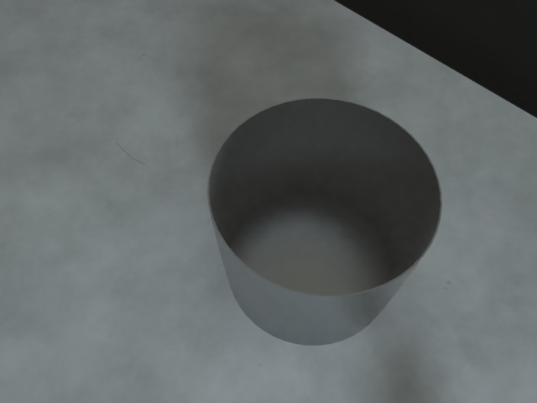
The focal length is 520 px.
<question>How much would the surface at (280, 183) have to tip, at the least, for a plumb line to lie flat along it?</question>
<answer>around 4 deg</answer>
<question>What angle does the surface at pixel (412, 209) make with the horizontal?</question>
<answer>around 88 deg</answer>
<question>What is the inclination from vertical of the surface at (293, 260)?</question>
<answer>around 90 deg</answer>
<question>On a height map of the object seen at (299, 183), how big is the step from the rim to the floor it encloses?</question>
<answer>around 0.121 m</answer>
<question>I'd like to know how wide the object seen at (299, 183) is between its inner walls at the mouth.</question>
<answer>around 0.151 m</answer>
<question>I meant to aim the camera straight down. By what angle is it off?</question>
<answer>around 31 deg</answer>
